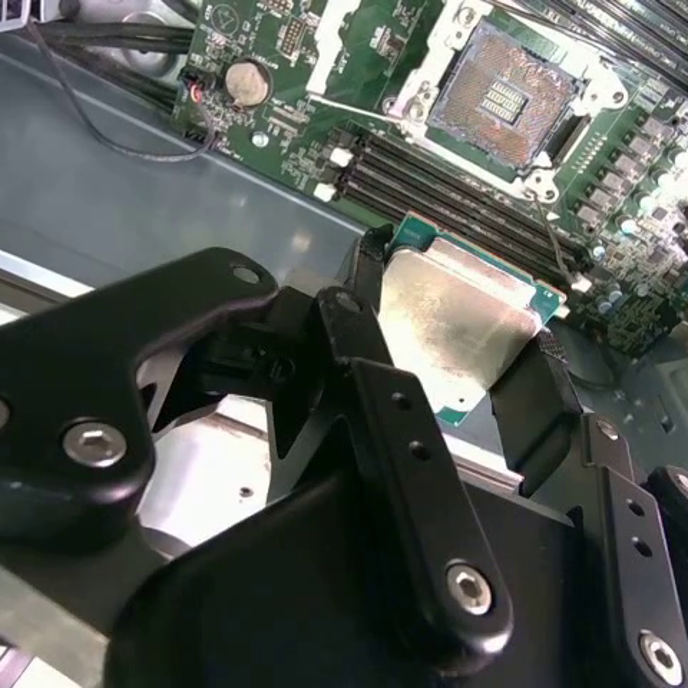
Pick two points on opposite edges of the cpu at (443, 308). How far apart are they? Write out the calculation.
Real size ≈ 4.3 cm
Edges: (386, 259), (509, 365)
Size in the image = √((509 - 386)² + (365 - 259)²) = 162 px
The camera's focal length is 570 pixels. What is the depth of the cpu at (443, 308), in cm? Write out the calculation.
Depth = focal length · real size / size in the image = 570 · 4.3 / 162 = 15.1 cm
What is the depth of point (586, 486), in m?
0.101
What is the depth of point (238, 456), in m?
0.426
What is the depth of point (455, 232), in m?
0.314
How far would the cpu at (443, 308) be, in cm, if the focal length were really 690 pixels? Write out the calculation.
Depth = focal length · real size / size in the image = 690 · 4.3 / 162 = 18.3 cm
